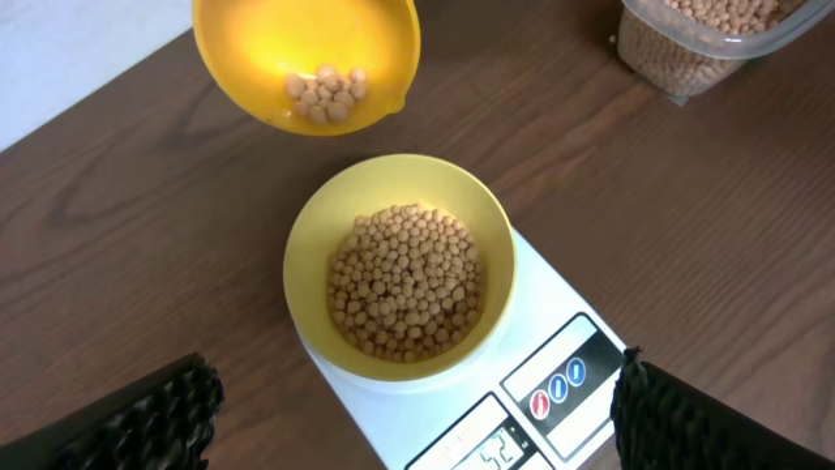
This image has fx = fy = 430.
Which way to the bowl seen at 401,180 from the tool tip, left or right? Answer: Left.
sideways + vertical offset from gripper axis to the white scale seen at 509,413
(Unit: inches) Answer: Right: 2.1 in, down: 5.0 in.
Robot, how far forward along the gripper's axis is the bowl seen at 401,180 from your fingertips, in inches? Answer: 6.7 in.
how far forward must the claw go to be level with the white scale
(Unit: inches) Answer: 4.1 in.
